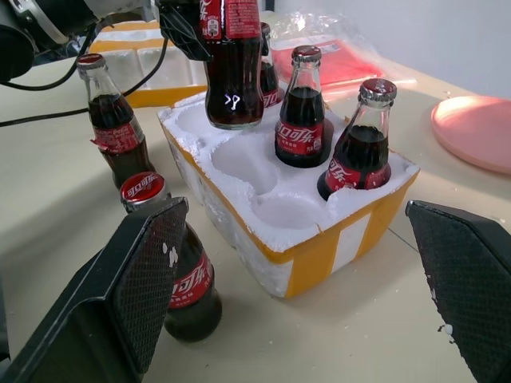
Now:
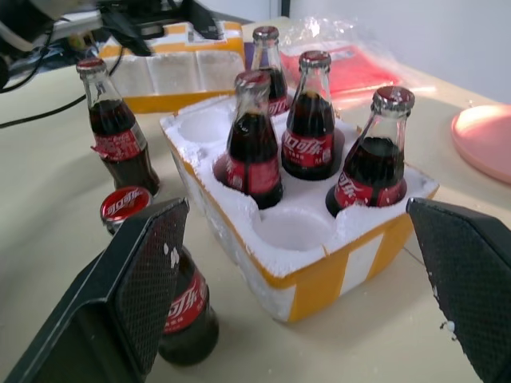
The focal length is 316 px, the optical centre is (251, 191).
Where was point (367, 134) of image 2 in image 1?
[355, 123]
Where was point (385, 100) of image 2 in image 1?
[370, 91]
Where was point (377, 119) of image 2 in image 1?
[363, 109]
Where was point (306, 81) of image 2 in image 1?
[298, 75]
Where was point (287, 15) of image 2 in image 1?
[272, 9]
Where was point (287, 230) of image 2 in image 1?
[283, 212]
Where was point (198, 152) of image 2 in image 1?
[197, 142]
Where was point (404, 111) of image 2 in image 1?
[387, 101]
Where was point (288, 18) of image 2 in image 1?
[273, 13]
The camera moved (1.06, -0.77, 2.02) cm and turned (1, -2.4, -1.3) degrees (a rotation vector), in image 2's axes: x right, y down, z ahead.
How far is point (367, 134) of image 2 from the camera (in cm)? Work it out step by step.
Same point in image 1: (355, 123)
Lens distortion: small
With the camera's turn undone = (355, 123) rotated by (-1, 2.4, 1.3) degrees = (371, 130)
Parallax in x = 371 - 367 = 4 px, too small to triangulate
Estimated depth ≈ 24.0 cm
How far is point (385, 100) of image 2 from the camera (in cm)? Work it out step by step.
Same point in image 1: (370, 91)
Lens distortion: small
With the camera's turn undone = (370, 91) rotated by (-1, 2.4, 1.3) degrees = (387, 98)
Parallax in x = 387 - 385 = 2 px, too small to triangulate
Estimated depth ≈ 21.9 cm
